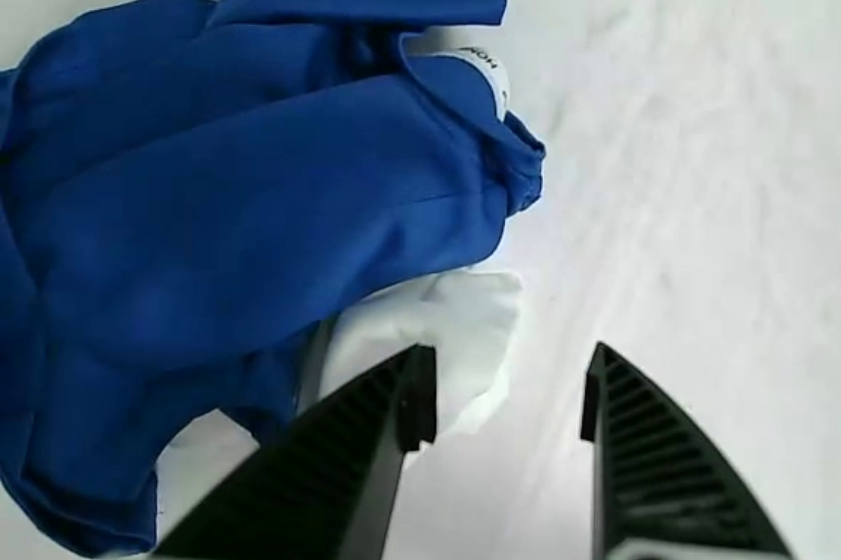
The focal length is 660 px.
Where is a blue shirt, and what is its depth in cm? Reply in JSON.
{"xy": [218, 216], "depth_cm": 19.6}
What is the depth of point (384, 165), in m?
0.20
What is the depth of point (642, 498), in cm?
9.0
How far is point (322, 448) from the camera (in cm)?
10.2
